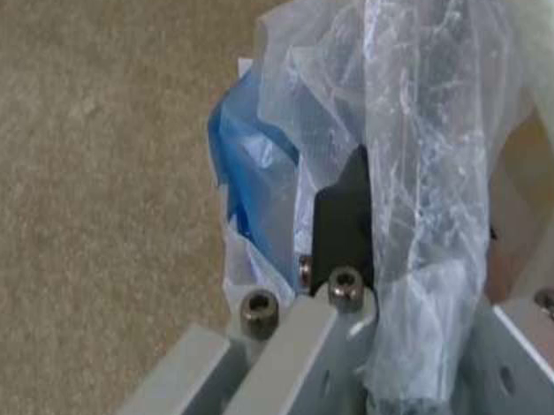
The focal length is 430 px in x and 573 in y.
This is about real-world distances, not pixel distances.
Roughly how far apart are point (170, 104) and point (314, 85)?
0.373 metres

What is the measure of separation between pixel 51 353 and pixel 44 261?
6.3 cm

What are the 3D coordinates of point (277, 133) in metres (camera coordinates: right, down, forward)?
(0.001, -0.021, 0.160)

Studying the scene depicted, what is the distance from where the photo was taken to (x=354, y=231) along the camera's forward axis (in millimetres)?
110

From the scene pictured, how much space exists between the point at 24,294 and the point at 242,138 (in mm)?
326

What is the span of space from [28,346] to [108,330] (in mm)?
61

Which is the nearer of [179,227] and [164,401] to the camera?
[164,401]

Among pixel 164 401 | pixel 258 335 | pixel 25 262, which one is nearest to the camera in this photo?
pixel 164 401

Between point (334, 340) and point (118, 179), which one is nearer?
point (334, 340)

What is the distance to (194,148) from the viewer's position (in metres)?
0.480

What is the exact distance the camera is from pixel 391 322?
0.310ft

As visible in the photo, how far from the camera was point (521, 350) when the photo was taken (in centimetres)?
7.6

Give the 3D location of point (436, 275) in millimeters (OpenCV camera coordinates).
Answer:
(36, 12, 94)

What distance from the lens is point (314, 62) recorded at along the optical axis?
0.146 metres

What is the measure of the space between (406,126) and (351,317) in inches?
1.46

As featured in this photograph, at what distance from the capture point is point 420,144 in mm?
101

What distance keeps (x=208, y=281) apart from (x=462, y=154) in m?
0.363

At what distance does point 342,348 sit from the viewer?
90 mm

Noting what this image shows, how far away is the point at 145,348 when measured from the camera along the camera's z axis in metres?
0.411

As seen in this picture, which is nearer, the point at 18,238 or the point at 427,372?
the point at 427,372

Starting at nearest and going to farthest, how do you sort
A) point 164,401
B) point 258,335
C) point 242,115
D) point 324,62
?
point 164,401, point 258,335, point 324,62, point 242,115

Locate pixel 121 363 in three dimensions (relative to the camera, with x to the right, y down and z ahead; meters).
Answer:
(-0.134, 0.102, 0.404)

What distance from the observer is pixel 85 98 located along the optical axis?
0.477 metres
